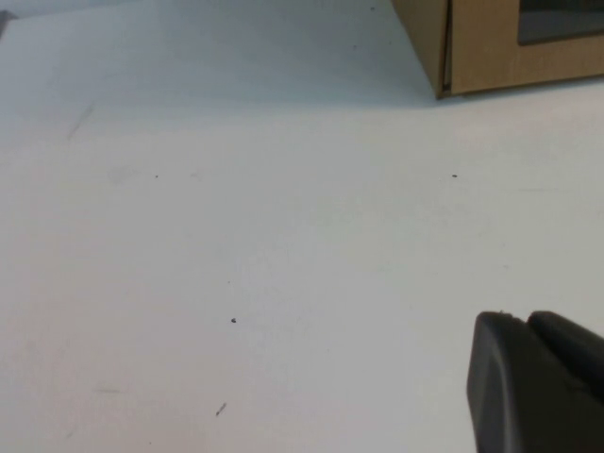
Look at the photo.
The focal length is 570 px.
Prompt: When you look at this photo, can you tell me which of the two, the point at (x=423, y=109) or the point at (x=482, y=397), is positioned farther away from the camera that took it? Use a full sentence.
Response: In terms of distance to the camera, between the point at (x=423, y=109) and the point at (x=482, y=397) the larger belongs to the point at (x=423, y=109).

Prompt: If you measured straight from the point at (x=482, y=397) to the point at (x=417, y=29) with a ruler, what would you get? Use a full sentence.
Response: Measured point to point, the point at (x=482, y=397) and the point at (x=417, y=29) are 412mm apart.

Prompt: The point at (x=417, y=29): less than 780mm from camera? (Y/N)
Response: Y

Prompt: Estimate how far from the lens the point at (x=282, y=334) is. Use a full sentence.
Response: The camera is separated from the point at (x=282, y=334) by 295mm.

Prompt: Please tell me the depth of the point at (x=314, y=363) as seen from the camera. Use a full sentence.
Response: Looking through the camera, the point at (x=314, y=363) is about 281mm away.

